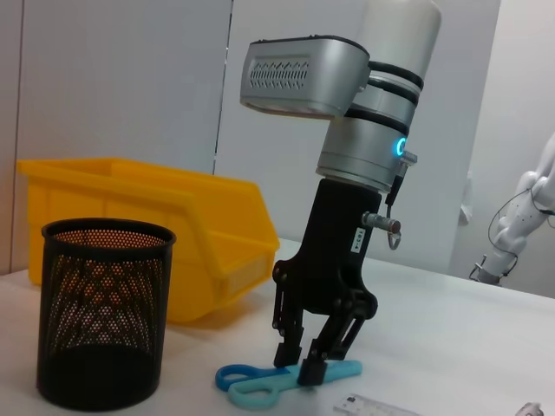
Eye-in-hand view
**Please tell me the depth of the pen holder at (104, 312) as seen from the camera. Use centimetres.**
32.0 cm

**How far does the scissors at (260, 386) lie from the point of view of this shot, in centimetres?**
37.3 cm

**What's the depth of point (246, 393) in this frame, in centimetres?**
37.0 cm

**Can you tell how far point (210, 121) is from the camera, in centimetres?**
86.1 cm

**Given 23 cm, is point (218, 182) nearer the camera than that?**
no

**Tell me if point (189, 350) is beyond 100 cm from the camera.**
no

